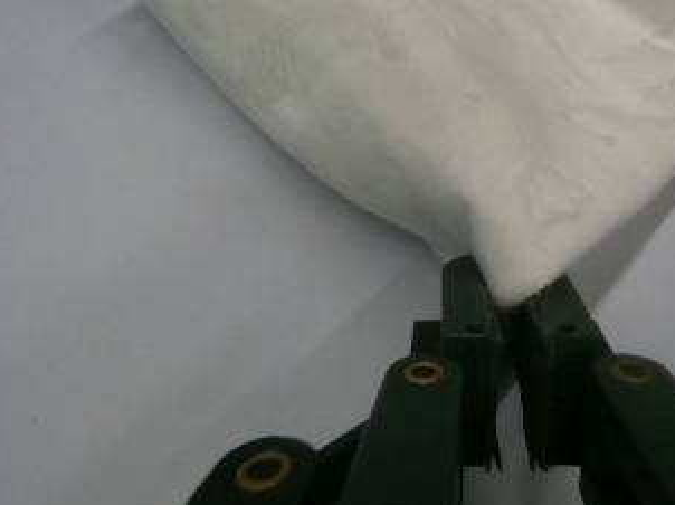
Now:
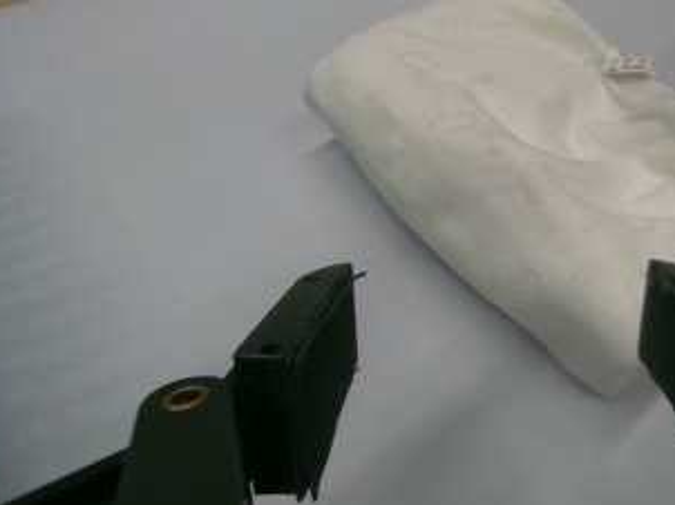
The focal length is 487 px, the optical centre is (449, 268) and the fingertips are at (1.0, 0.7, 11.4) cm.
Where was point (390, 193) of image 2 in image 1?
[213, 70]
